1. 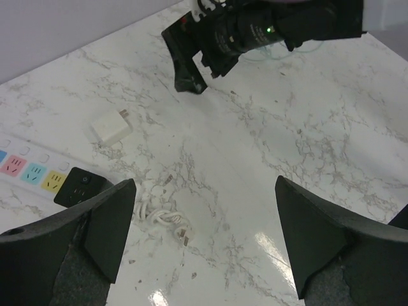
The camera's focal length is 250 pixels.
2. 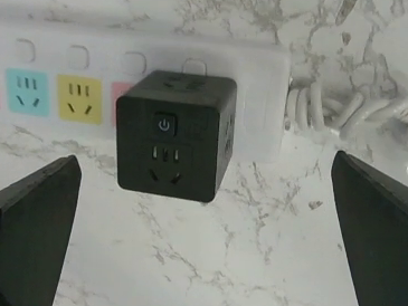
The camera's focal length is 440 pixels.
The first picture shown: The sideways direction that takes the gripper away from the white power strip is right.
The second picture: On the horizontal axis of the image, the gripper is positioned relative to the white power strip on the right.
